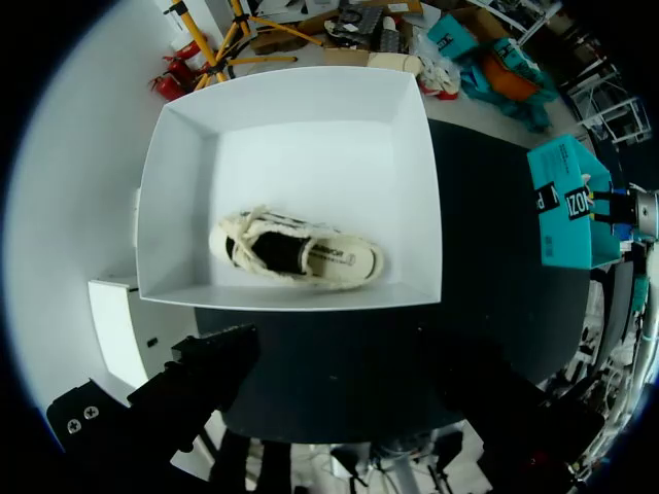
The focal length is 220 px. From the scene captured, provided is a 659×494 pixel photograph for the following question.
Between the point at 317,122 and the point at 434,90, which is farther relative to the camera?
the point at 434,90

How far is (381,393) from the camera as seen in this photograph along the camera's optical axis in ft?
1.14

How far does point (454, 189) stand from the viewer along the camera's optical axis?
0.35 meters

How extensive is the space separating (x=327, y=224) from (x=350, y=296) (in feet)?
0.42

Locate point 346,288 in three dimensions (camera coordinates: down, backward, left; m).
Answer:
(0.051, -0.306, -0.015)

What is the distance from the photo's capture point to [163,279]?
0.832ft

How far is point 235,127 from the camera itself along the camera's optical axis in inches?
12.68

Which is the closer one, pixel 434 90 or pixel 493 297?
pixel 493 297

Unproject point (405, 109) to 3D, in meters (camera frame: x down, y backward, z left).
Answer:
(-0.211, -0.258, -0.102)

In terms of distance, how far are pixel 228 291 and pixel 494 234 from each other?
19.23 inches

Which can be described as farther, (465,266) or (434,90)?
(434,90)

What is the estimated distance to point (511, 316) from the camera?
0.35 metres

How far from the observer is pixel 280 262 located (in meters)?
0.28

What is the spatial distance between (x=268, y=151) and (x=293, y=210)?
0.12 m

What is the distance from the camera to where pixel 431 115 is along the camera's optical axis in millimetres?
1090

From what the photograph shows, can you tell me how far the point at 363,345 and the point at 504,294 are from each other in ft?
1.02

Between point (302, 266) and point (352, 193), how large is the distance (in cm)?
14.9

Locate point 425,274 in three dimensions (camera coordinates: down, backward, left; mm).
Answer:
(25, -239, -105)

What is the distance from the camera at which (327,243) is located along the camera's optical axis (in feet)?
1.02

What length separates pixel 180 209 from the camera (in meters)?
0.30

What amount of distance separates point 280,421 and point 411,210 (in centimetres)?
47.1
